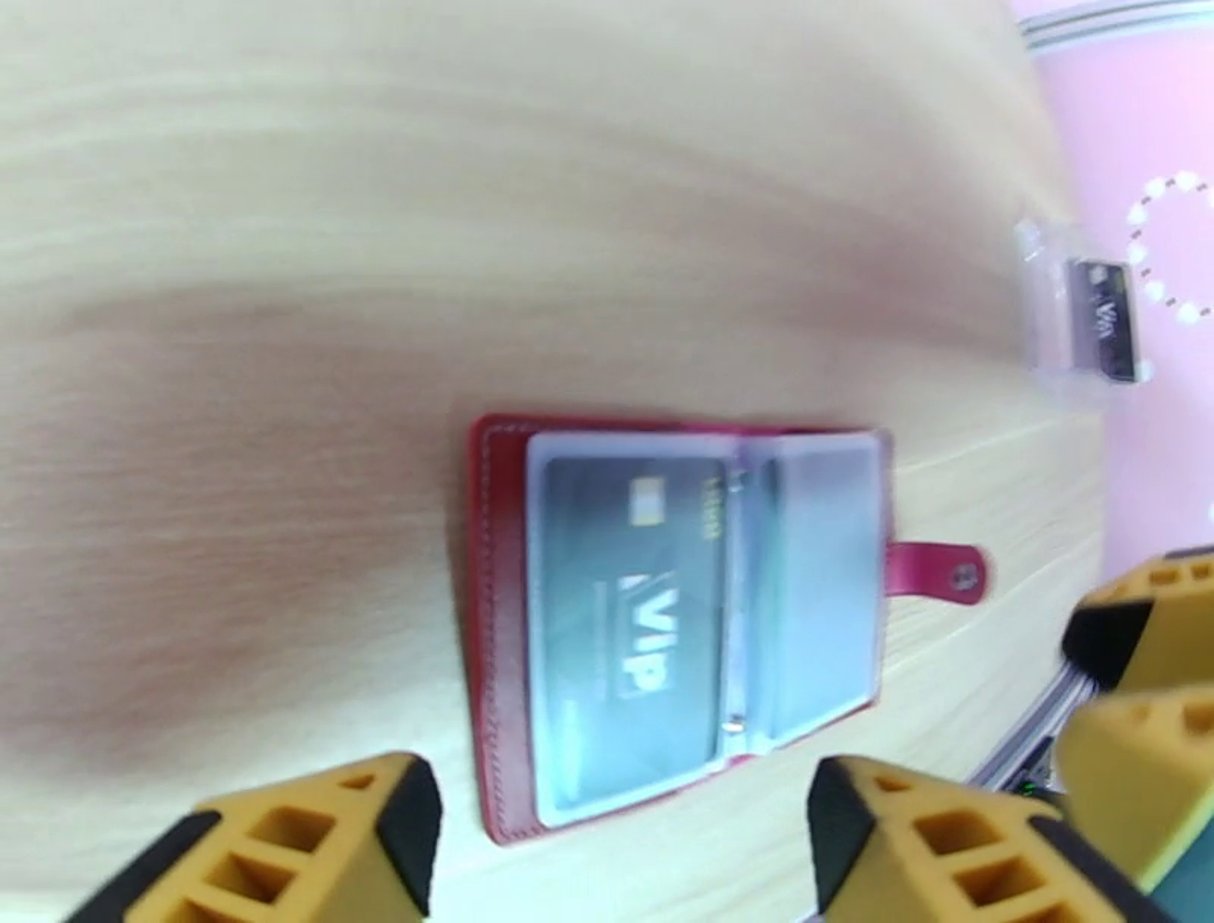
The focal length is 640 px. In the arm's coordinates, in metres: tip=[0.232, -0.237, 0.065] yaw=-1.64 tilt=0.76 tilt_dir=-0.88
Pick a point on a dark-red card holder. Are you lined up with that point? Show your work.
Dark-red card holder: at (493, 638)
Going straight down, the gripper lands at: (487, 697)
Offset right in the image ≈ 0.002 m
Offset up in the image ≈ 0.014 m
Image right, in the arm's axes = (cos(yaw), sin(yaw)) = (cos(-1.64), sin(-1.64)) = (-0.069, -0.998)
Image up, in the arm's axes = (-sin(yaw), cos(yaw)) = (0.998, -0.069)
Move = offset right × image right + offset up × image up = 0.002 × (-0.069, -0.998) + 0.014 × (0.998, -0.069) = (0.014, -0.003) m
Target = tip + move = (0.232, -0.237) + (0.014, -0.003) = (0.246, -0.240) m
Length of the move = √(0.014² + (-0.003)²) = 0.014 m
Lined up (within 0.02 m)? 0.014 < 0.02, so yes
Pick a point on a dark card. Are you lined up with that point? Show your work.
Dark card: at (638, 609)
Going straight down, the gripper lands at: (487, 697)
Offset right in the image ≈ 0.037 m
Offset up in the image ≈ 0.018 m
Image right, in the arm's axes = (cos(yaw), sin(yaw)) = (cos(-1.64), sin(-1.64)) = (-0.069, -0.998)
Image up, in the arm's axes = (-sin(yaw), cos(yaw)) = (0.998, -0.069)
Move = offset right × image right + offset up × image up = 0.037 × (-0.069, -0.998) + 0.018 × (0.998, -0.069) = (0.015, -0.038) m
Target = tip + move = (0.232, -0.237) + (0.015, -0.038) = (0.247, -0.275) m
Length of the move = √(0.015² + (-0.038)²) = 0.041 m
Lined up (within 0.02 m)? 0.041 ≥ 0.02, so no
